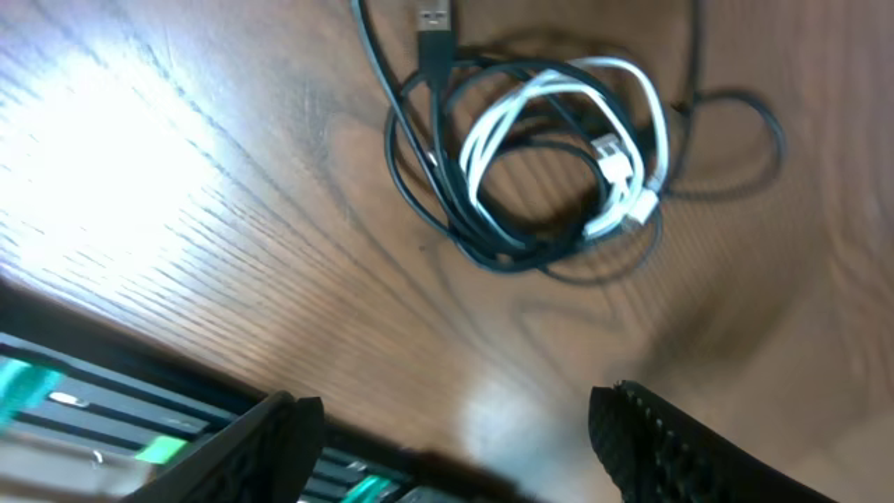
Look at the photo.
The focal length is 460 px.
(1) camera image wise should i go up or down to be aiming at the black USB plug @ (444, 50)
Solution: Go up.
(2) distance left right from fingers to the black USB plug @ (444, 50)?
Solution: Something like 0.002 meters left.
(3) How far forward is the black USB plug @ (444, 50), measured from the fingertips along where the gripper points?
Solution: Estimated 0.150 meters.
